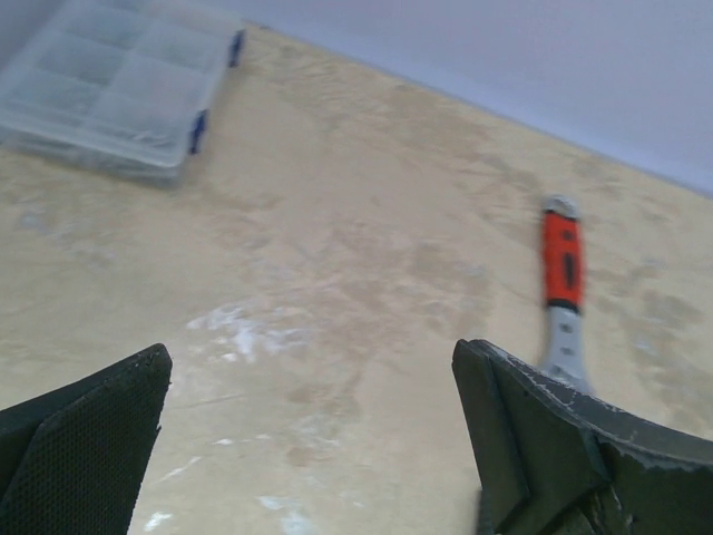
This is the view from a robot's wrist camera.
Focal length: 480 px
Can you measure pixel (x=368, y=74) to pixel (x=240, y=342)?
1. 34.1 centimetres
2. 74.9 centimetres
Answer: 1.
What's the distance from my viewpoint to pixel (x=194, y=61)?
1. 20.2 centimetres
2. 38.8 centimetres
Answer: 2.
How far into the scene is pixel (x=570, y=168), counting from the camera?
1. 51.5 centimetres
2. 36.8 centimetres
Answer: 1.
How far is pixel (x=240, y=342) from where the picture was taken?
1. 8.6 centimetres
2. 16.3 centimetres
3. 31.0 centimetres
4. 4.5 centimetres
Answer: 3.
